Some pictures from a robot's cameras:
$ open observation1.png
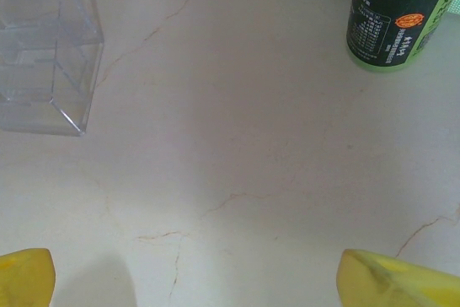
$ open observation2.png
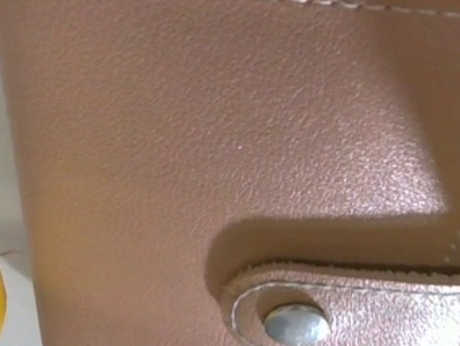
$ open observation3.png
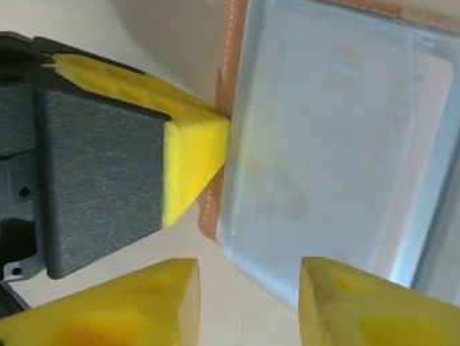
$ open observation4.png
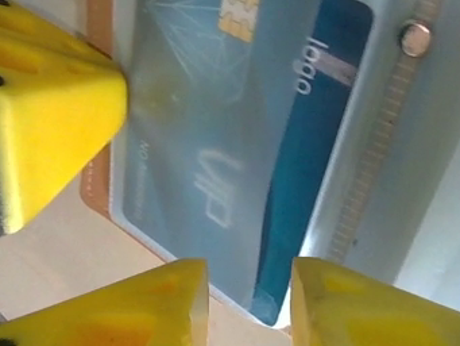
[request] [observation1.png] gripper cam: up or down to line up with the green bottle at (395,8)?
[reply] Shift up.
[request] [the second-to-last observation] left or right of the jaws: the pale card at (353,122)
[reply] Right.
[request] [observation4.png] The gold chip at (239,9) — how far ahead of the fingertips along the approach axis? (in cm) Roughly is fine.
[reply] 4 centimeters in the pointing direction.
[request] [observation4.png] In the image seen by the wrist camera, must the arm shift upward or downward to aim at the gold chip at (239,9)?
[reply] Up, in the image.
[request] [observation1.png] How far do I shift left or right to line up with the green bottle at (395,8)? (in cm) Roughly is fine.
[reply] 10 centimeters right to line up with the green bottle at (395,8).
